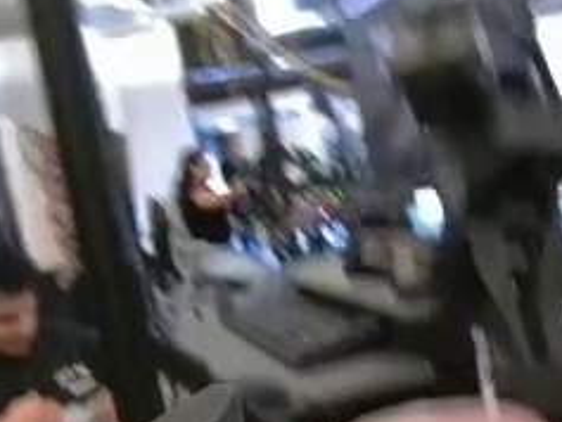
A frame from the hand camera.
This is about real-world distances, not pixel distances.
Give an estimate of the distance between the point at <202, 69> and the point at <468, 72>. Roughly is fine. Reply in plain English.
The distance from the point at <202, 69> to the point at <468, 72> is 5.0 metres.
How far does the point at <143, 88> sit from the point at <115, 378>? Roughly is fine. Reply in plain English.
The estimated distance from the point at <143, 88> to the point at <115, 378> is 4.8 metres.
whats closer to the camera the point at <115, 378> or the point at <271, 174>
Reply in plain English.
Between the point at <115, 378> and the point at <271, 174>, the one that comes first in depth is the point at <115, 378>.
What's the camera's distance to the point at <468, 72>? Roughly is fine. Reply in plain English.
Seen from the camera, the point at <468, 72> lies at a depth of 0.5 metres.
Can you tell how far the point at <392, 1> is from the camera? Roughly is fine. Reply in plain English.
The depth of the point at <392, 1> is 1.3 metres.
Estimate, in the real 3D scene, the distance from the point at <271, 174> to the point at <167, 43>. Roughly is fine. Reply in plain English.
Straight-line distance, the point at <271, 174> to the point at <167, 43>: 1.1 metres.
